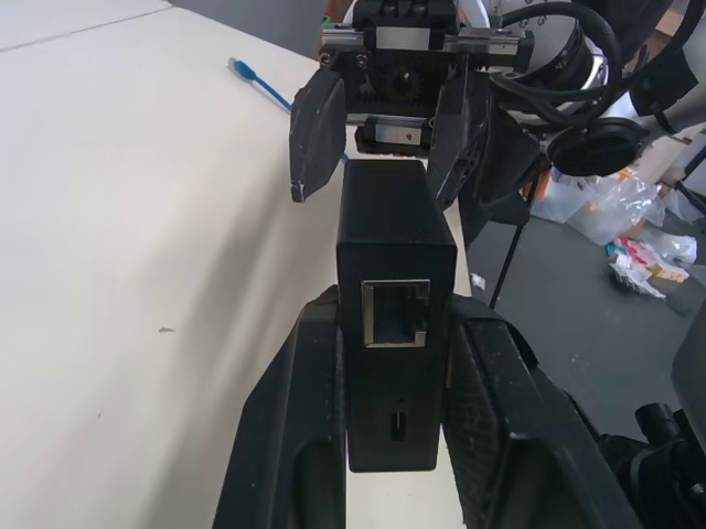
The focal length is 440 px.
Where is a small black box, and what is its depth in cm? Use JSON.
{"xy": [395, 252], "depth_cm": 7.4}
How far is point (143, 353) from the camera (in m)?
0.183
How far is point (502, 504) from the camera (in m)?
0.063
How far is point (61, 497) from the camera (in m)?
0.137
